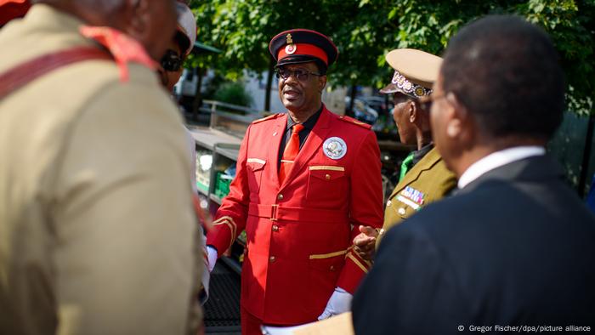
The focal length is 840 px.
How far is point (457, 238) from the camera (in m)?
1.594
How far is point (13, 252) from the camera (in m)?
1.424
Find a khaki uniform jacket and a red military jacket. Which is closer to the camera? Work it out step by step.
Khaki uniform jacket: at (422, 183), depth: about 233.4 cm
Red military jacket: at (301, 216), depth: about 272.4 cm
Comparison: 233.4 < 272.4
Closer to the camera: khaki uniform jacket
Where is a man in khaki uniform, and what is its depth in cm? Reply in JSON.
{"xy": [410, 132], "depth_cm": 258.8}
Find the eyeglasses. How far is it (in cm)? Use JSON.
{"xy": [295, 74], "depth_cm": 291.4}
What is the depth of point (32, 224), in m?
1.407
